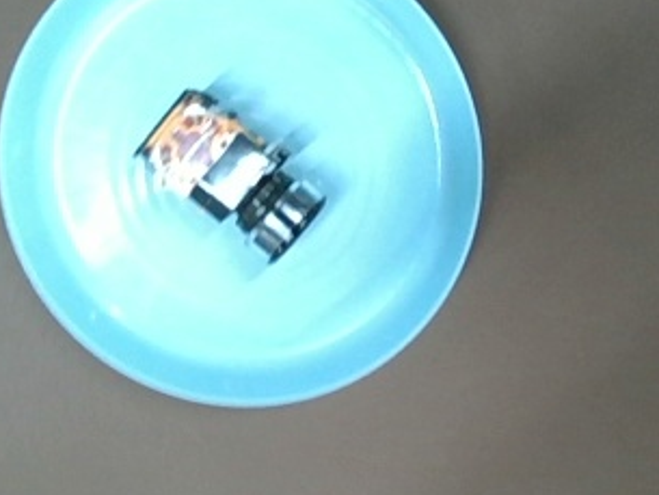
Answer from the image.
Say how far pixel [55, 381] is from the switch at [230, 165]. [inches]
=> 5.0in
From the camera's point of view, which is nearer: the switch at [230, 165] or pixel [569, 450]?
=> The switch at [230, 165]
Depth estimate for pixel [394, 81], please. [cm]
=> 32.7cm
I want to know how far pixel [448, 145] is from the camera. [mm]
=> 329mm
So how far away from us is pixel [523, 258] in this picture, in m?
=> 0.346m
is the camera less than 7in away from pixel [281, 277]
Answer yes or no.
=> No
